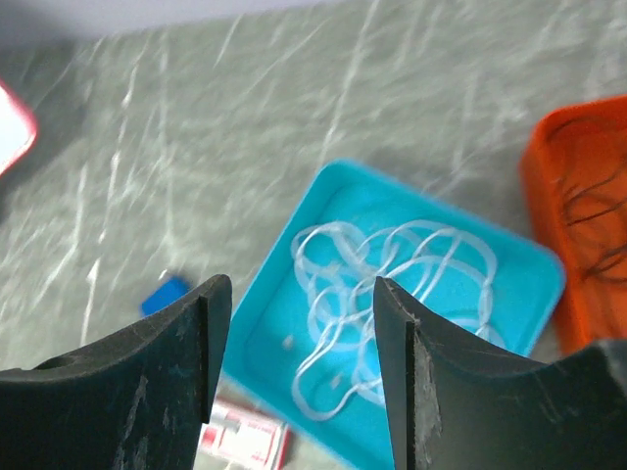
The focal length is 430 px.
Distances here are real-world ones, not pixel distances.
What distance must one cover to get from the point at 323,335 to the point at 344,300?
0.108 feet

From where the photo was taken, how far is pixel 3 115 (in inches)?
16.51

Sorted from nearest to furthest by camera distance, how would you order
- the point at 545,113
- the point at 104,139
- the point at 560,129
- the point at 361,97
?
the point at 560,129 → the point at 545,113 → the point at 361,97 → the point at 104,139

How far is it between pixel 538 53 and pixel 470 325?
241 millimetres

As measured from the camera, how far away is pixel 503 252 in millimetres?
306

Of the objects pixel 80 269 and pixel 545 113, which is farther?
pixel 80 269

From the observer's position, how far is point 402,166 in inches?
14.47

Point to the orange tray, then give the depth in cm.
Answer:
(620, 108), 29.1 cm

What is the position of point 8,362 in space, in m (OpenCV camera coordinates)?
(-0.305, 0.128, 0.424)

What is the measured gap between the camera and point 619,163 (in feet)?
1.046

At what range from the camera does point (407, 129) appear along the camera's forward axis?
1.229 feet

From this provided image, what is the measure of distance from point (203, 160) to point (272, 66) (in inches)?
4.67

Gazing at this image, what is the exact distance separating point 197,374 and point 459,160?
0.308m

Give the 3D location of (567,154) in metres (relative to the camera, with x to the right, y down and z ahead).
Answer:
(0.201, -0.064, 0.331)

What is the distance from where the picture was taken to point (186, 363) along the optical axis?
9.7 centimetres

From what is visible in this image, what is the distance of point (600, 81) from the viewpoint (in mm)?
341

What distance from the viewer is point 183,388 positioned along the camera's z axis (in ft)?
0.313

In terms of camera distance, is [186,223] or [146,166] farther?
[146,166]

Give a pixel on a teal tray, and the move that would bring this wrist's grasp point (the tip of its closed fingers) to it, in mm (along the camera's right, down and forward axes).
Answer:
(512, 269), offset (153, 8, 166)
